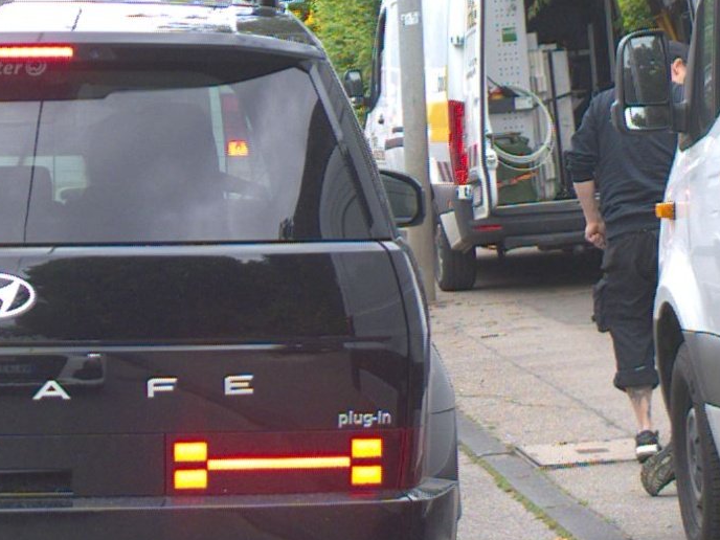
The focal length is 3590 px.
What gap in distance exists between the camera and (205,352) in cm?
667

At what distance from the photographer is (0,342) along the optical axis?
22.4 feet

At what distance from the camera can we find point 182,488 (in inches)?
263

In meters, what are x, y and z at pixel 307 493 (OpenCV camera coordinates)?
(-0.10, 0.42, 6.76)

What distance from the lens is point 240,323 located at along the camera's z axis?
6.64 meters

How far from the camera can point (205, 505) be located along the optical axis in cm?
673

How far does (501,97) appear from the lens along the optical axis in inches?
938

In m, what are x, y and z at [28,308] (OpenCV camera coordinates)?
(-0.60, 0.07, 6.52)

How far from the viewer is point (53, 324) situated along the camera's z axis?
21.4 ft

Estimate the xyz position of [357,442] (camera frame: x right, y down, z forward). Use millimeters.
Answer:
(-6, 321, 6757)

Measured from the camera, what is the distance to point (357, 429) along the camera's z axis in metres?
6.74

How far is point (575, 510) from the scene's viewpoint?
13.0 m
